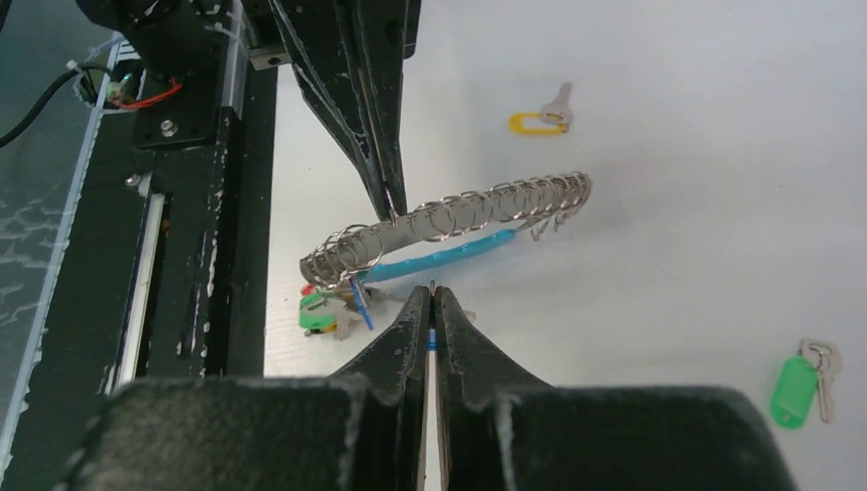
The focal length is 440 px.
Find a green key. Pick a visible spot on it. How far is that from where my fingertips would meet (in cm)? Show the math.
Where the fingertips would meet: pixel (431, 296), depth ≈ 14.9 cm
Green key: pixel (799, 377), depth ≈ 28.2 cm
Forward = object depth − fingertip depth = 28.2 − 14.9 = 13.3 cm
Right of the fingertips ≈ 23.6 cm
Down from the fingertips ≈ 6.8 cm
Total distance = √(forward² + right² + down²) = √(13.3² + 23.6² + 6.8²) = 27.9 cm
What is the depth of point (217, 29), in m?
0.43
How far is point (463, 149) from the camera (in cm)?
37.2
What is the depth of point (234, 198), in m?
0.37
